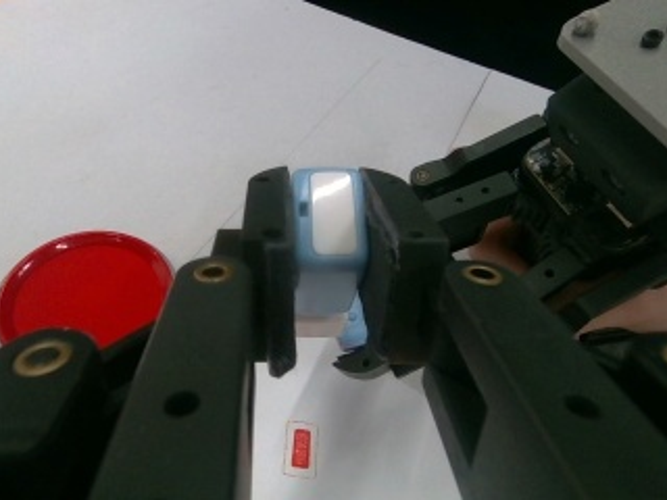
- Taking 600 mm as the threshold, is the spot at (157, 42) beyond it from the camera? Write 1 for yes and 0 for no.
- 0
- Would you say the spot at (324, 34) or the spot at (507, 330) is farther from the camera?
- The spot at (324, 34).
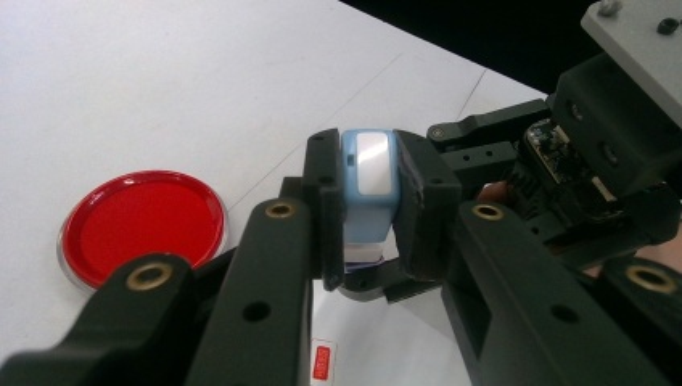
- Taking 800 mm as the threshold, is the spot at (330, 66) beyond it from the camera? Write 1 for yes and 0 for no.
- 0
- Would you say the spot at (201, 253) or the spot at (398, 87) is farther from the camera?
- The spot at (398, 87).
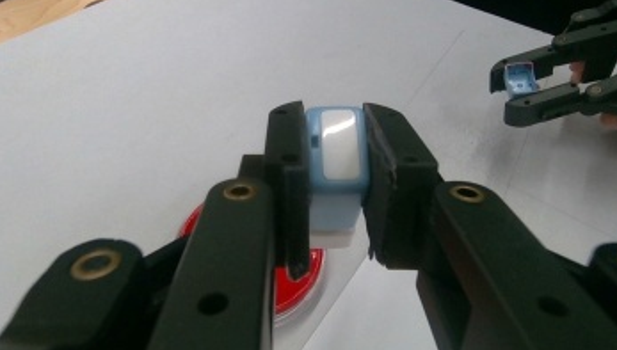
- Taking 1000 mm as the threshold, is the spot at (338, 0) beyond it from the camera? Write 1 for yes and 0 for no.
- 0
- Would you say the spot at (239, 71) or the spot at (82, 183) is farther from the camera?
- The spot at (239, 71).
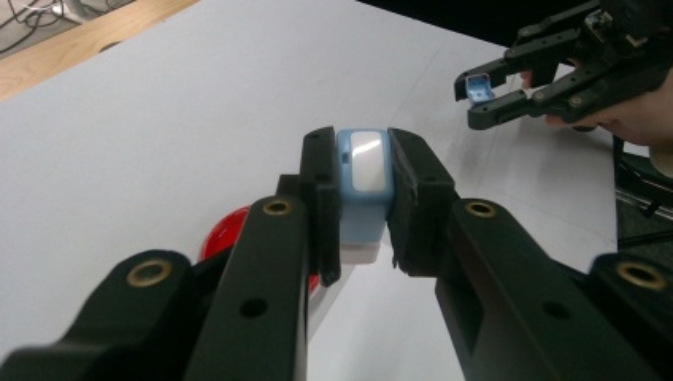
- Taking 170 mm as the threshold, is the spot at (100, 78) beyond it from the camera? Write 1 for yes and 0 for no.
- 1
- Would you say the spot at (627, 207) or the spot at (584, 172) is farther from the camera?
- The spot at (627, 207).
